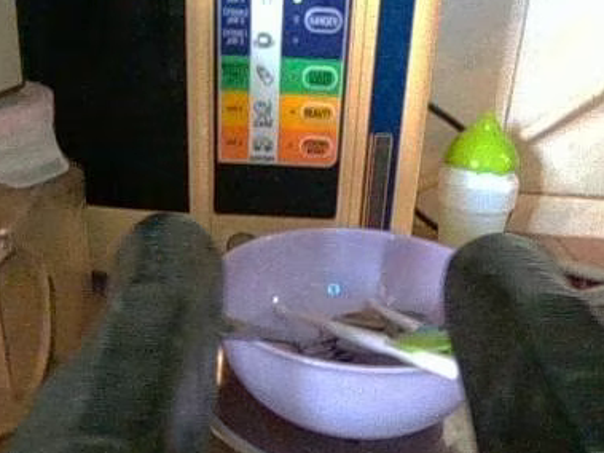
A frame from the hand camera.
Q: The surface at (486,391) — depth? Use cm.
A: 8.5 cm
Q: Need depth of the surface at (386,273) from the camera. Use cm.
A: 36.1 cm
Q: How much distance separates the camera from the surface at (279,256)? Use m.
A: 0.350 m
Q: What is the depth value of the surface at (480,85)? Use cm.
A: 51.2 cm
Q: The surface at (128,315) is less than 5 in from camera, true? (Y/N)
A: Y
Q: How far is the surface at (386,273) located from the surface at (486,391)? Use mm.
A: 277 mm
